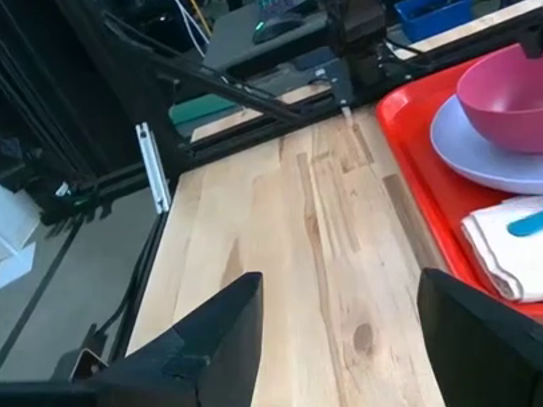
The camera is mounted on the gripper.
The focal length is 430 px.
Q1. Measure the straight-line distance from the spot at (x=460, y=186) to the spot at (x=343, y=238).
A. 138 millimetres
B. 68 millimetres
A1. A

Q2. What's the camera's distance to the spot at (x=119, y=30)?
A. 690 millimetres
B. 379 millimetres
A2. A

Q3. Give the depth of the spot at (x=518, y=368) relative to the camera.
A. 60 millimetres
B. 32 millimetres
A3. A

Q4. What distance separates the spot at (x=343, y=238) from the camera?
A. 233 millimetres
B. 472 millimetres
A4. B

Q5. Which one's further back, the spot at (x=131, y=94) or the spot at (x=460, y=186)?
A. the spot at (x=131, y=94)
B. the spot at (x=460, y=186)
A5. A

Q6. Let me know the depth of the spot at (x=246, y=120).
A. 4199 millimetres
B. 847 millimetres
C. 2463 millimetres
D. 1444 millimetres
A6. B

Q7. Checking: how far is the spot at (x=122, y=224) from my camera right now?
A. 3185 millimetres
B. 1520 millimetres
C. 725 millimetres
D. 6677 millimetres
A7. C

